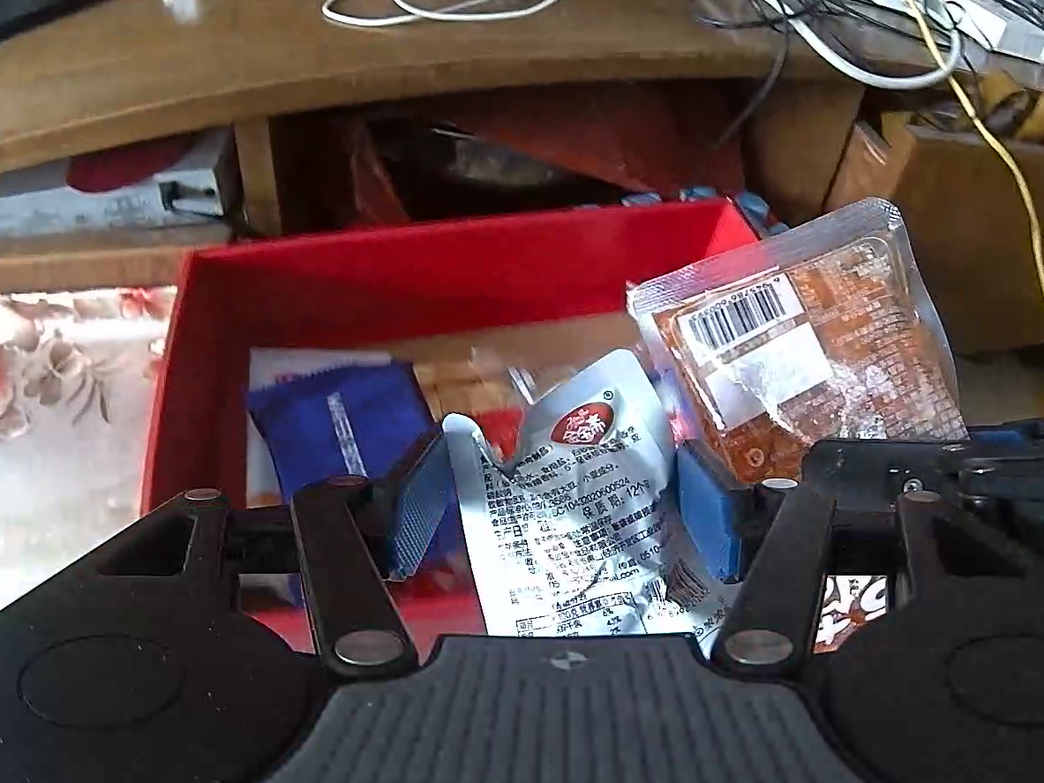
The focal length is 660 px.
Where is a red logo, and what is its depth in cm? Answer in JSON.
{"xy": [586, 424], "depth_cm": 15.2}
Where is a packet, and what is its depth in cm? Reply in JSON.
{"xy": [576, 539], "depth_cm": 14.0}
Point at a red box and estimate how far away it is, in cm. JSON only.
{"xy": [350, 289], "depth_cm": 31.3}
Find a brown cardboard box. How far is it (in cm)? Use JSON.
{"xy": [958, 200], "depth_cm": 42.0}
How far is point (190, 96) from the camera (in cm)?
26.5
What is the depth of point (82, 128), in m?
0.248
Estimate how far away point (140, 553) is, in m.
0.074
